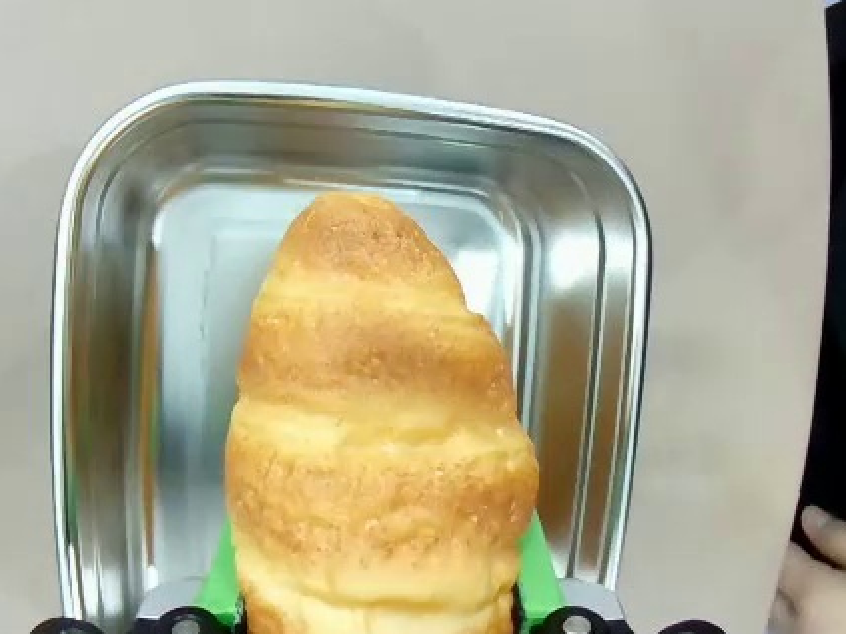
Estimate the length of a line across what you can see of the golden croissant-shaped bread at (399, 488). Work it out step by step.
Real size ≈ 4.9 cm
Endpoints: (226, 488), (537, 488)
Size in pixels = 537 − 226 = 311 px
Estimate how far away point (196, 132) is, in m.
0.151
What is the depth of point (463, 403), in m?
0.108
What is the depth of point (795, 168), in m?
0.223
